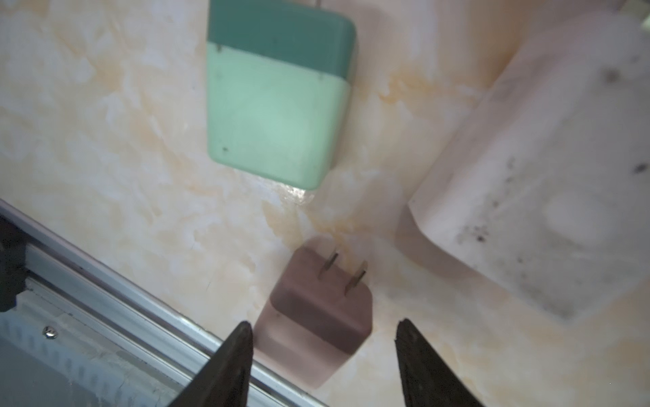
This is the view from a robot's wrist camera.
How far off is the point at (304,392) from whoever took this picture?
A) 0.144 meters
B) 0.297 meters
C) 0.614 meters
Answer:
A
Quick one: depth of the point at (137,49)?
A) 0.189 meters
B) 0.092 meters
Answer:
B
Checking: how far is the point at (237,264) from my camera right now?
A) 0.120 meters
B) 0.062 meters
C) 0.032 meters
Answer:
A
Between the point at (267,76) and the point at (187,211), what's closest to the camera?
A) the point at (187,211)
B) the point at (267,76)
Answer:
B
Next, the distance between the point at (137,49) and the point at (304,392).
A) 0.586 meters
B) 0.332 meters
C) 0.189 meters
D) 1.032 meters
Answer:
C
From where this photo was taken, how far away is the point at (255,55)?
A) 0.040 meters
B) 0.136 meters
C) 0.090 meters
D) 0.060 meters
Answer:
D
